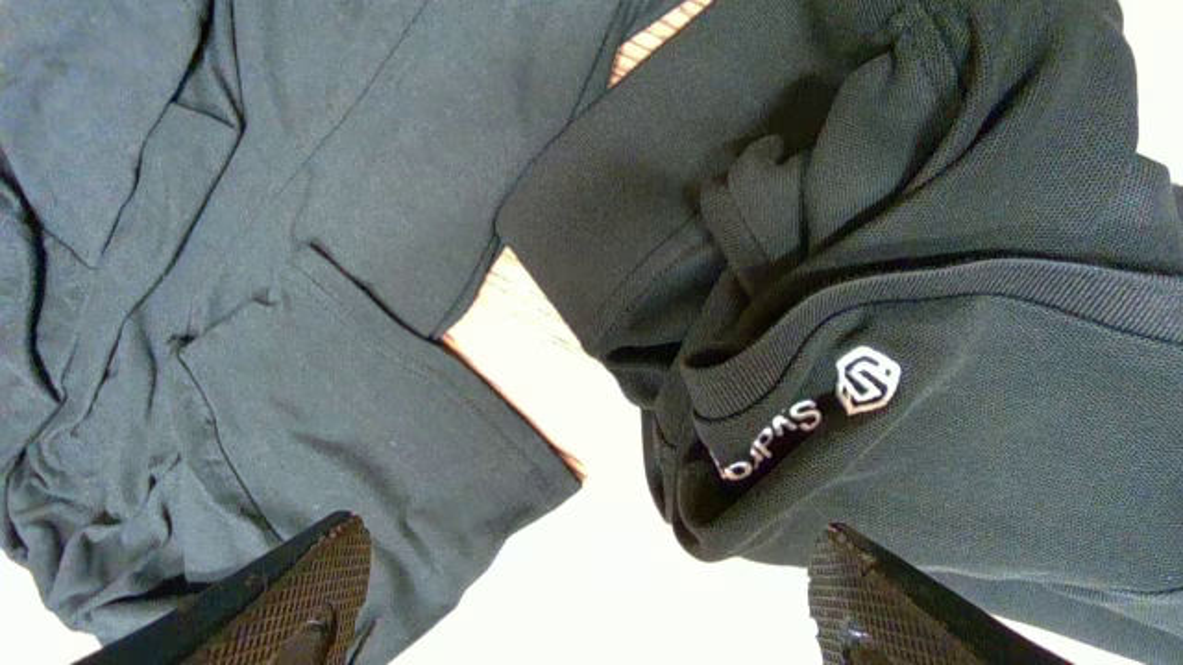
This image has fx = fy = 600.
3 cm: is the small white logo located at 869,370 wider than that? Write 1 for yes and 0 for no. 0
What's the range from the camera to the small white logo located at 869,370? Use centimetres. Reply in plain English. The image puts the small white logo located at 869,370 at a depth of 14.5 cm.
